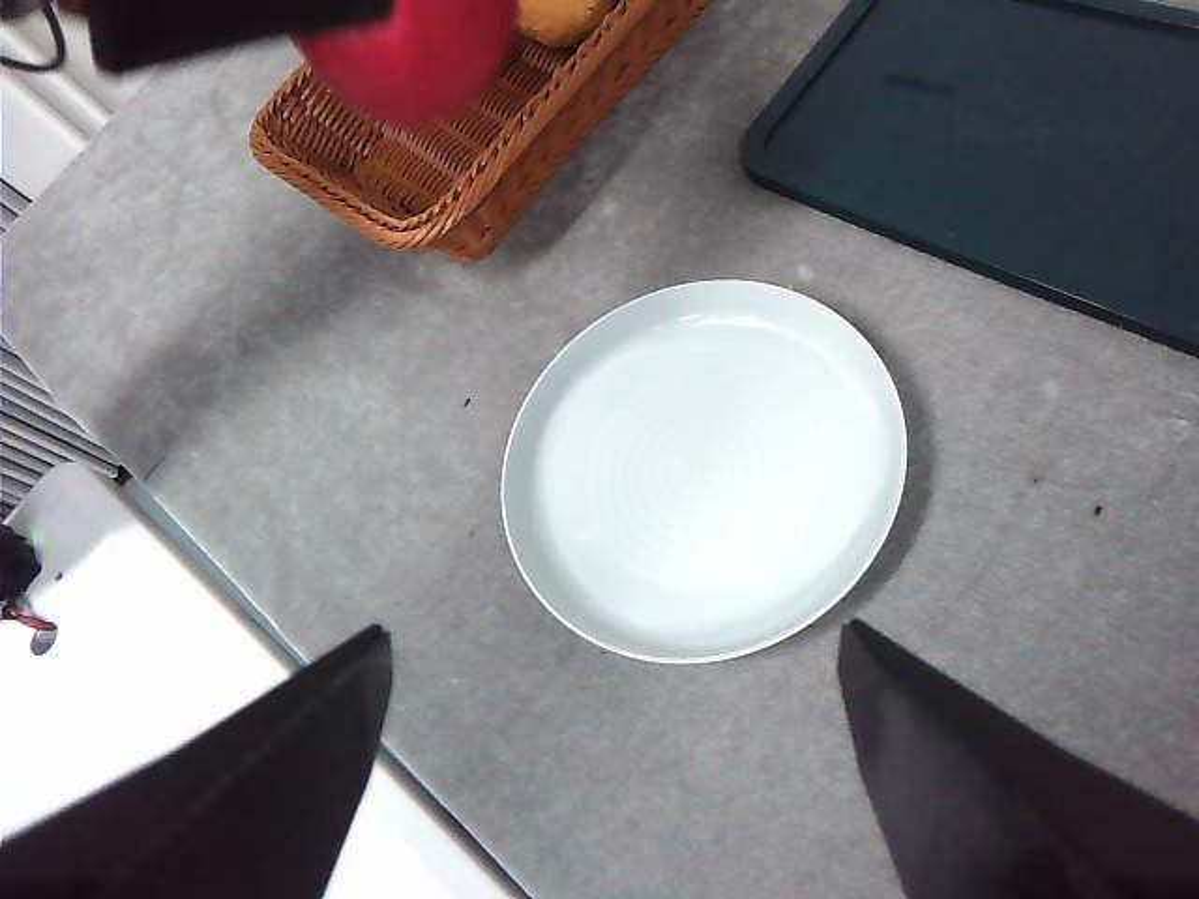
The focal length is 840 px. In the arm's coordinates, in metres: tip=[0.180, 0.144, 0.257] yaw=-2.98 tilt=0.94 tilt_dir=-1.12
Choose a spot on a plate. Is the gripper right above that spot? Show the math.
Plate: at (707, 471)
Where the gripper would land: (845, 822)
Error right in the image ≈ -0.042 m
Error up in the image ≈ 0.149 m
Image right, in the arm's axes = (cos(yaw), sin(yaw)) = (cos(-2.98), sin(-2.98)) = (-0.987, -0.161)
Image up, in the arm's axes = (-sin(yaw), cos(yaw)) = (0.161, -0.987)
Move = error right × image right + error up × image up = -0.042 × (-0.987, -0.161) + 0.149 × (0.161, -0.987) = (0.065, -0.140) m
Goal = tip + move = (0.180, 0.144) + (0.065, -0.140) = (0.245, 0.004) m
Distance to move = √(0.065² + (-0.140)²) = 0.154 m
Lined up (within 0.02 m)? 0.154 ≥ 0.02, so no
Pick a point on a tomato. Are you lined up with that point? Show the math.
Tomato: at (414, 45)
Where the gripper would land: (845, 822)
Error right in the image ≈ -0.073 m
Error up in the image ≈ 0.195 m
Image right, in the arm's axes = (cos(yaw), sin(yaw)) = (cos(-2.98), sin(-2.98)) = (-0.987, -0.161)
Image up, in the arm's axes = (-sin(yaw), cos(yaw)) = (0.161, -0.987)
Move = error right × image right + error up × image up = -0.073 × (-0.987, -0.161) + 0.195 × (0.161, -0.987) = (0.103, -0.181) m
Goal = tip + move = (0.180, 0.144) + (0.103, -0.181) = (0.283, -0.037) m
Distance to move = √(0.103² + (-0.181)²) = 0.208 m
Lined up (within 0.02 m)? 0.208 ≥ 0.02, so no
